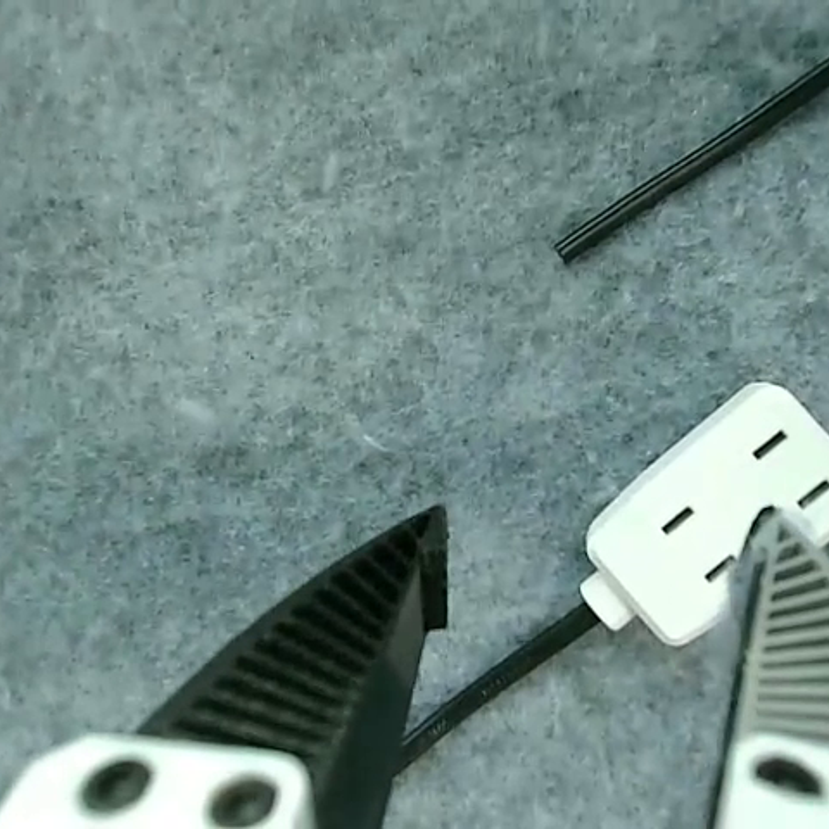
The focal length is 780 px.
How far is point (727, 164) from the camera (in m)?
0.16
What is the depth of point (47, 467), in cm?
17.8
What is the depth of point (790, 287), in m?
0.16
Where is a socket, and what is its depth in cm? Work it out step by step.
Pixel: (715, 508)
Endpoints: (600, 619), (826, 432)
Size in pixels = sqrt((826 - 600)**2 + (619 - 432)**2) = 293 px
Physical size ~ 5.5 cm
Distance = focal length * physical size / size in pixels = 780 * 5.5 / 293 = 14.6 cm
